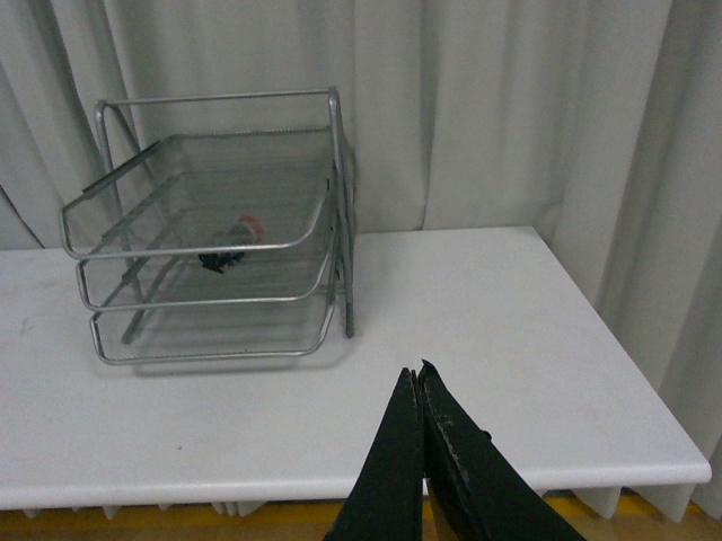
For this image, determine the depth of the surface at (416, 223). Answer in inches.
28.9 inches, roughly.
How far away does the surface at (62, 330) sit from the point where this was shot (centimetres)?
It's about 58.4 centimetres away.
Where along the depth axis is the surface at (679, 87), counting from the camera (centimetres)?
Roughly 59.1 centimetres.
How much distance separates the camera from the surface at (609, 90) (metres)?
It's roughly 0.583 metres from the lens.
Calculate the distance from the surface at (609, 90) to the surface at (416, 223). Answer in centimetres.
Straight line: 32.1 centimetres.
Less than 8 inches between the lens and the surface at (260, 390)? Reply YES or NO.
NO
